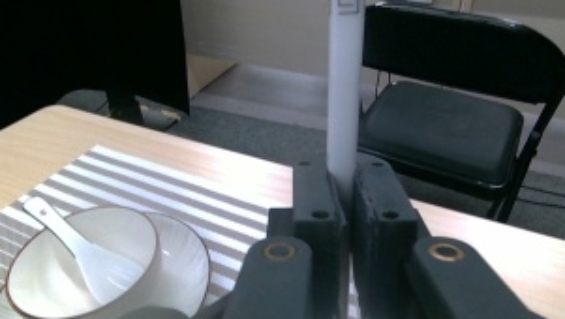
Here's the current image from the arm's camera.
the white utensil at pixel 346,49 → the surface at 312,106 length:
189.5 cm
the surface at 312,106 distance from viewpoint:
195.9 cm
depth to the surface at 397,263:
7.6 cm
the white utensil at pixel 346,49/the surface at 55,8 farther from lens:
the surface at 55,8
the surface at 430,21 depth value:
72.2 cm
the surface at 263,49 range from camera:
172.4 cm
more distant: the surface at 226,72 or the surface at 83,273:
the surface at 226,72
